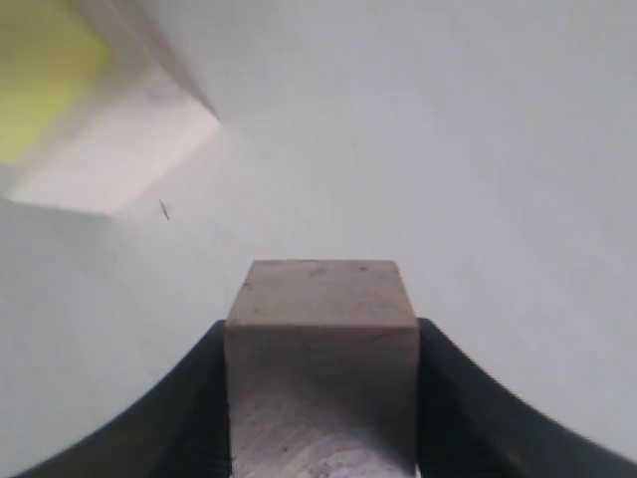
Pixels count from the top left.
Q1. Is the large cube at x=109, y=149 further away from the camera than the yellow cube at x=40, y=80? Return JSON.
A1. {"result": true}

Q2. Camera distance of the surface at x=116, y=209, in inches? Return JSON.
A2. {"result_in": 10.9}

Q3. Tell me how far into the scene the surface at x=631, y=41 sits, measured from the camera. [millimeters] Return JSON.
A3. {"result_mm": 252}

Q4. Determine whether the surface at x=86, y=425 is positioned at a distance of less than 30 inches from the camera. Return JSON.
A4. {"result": true}

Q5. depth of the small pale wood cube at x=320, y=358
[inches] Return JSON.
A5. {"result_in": 3.7}

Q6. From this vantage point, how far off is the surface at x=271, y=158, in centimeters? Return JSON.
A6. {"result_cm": 27.4}

